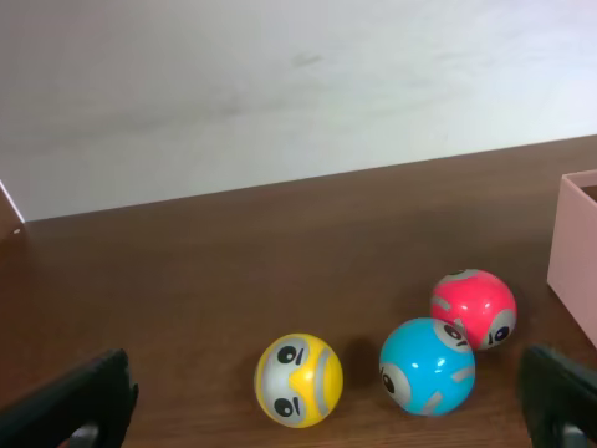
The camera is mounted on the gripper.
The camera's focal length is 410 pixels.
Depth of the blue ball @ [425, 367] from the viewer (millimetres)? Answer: 233 millimetres.
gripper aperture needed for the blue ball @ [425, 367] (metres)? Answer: 0.056 metres.
